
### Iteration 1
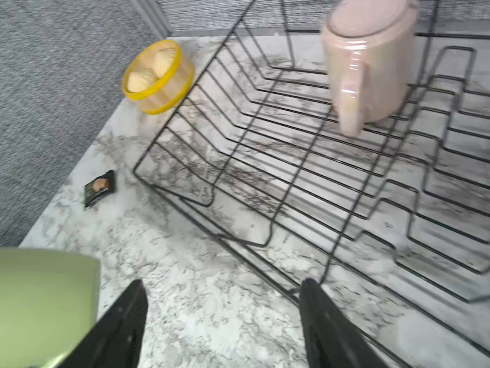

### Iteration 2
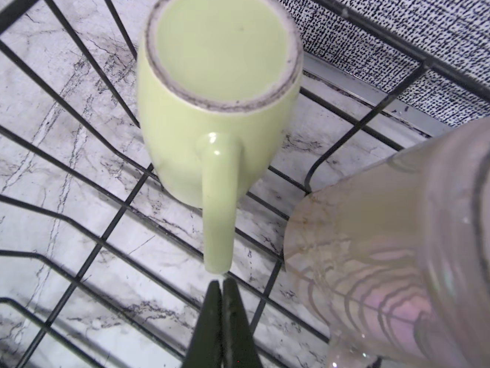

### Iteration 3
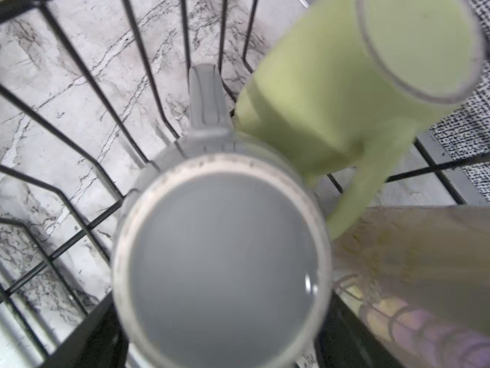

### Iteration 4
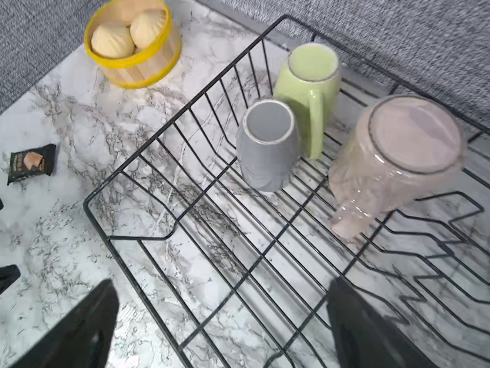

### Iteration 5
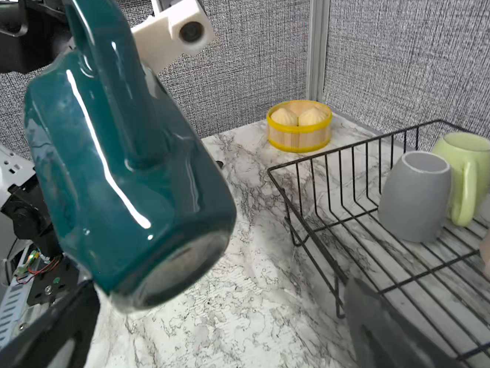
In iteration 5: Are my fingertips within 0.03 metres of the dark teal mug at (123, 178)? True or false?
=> False.
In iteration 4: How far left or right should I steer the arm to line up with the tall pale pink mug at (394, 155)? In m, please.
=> Approximately 0.144 metres right.
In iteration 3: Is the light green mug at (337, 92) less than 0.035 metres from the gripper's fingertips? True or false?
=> False.
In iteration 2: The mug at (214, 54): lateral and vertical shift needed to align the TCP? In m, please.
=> Jog 0.003 metres left and 0.079 metres up.
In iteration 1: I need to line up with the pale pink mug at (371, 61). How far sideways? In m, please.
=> My estimate is 0.144 metres right.
